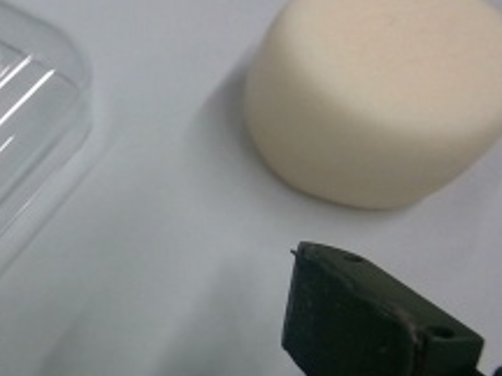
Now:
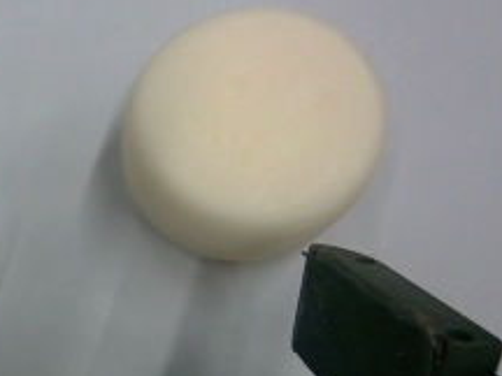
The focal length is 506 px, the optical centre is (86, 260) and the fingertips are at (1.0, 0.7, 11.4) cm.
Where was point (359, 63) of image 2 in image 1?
[501, 24]
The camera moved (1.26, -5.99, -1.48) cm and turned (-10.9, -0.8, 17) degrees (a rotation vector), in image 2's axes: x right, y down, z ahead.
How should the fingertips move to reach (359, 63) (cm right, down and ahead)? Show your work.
In image 1: (501, 24)
Lens distortion: small
With the camera's turn undone = (501, 24) rotated by (10.9, 0.8, -17) degrees = (458, -247)
Parallax in y = -247 − 63 = -310 px
Pixels from centre = -247 − 260 = -507 px
Depth = (focal length × move down − pixels from centre × move ahead) ÷ parallax = (506 × (-5.99) − (-507) × (-1.48)) ÷ (-310) = (-3030.94 − 750.36) ÷ (-310) = -3781.3 ÷ (-310) = 12.2 cm
Right of the camera = (x − centre x) × depth ÷ focal length = (359 − 86) × 12.2 ÷ 506 = 6.6 cm
Down from the camera = (y − centre y) × depth ÷ focal length = (63 − 260) × 12.2 ÷ 506 = -4.7 cm
From the fingertips = (right, down, depth) − fingertips = (6.6, -4.7, 12.2) − (1.0, 0.7, 11.4) = (5.6, -5.4, 0.8) cm
Between the fingers? no
